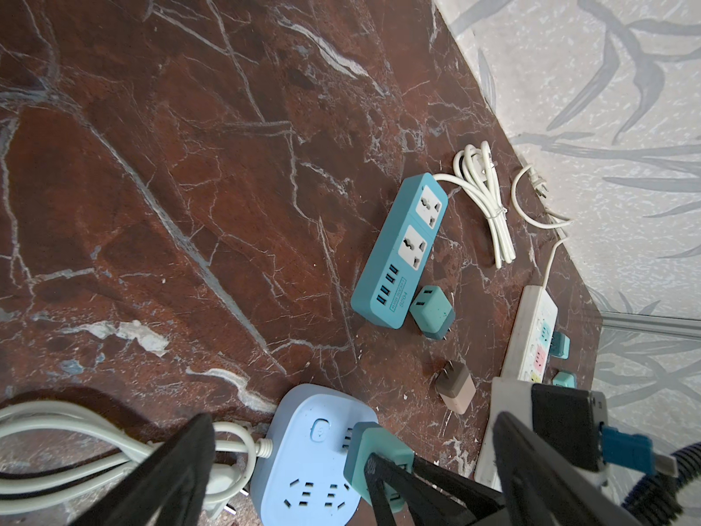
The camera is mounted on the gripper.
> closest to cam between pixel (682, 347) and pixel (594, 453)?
pixel (594, 453)
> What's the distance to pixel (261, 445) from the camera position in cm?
about 22.3 cm
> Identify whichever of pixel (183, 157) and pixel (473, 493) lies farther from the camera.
pixel (183, 157)
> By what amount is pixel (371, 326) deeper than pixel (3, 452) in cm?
about 15.2 cm
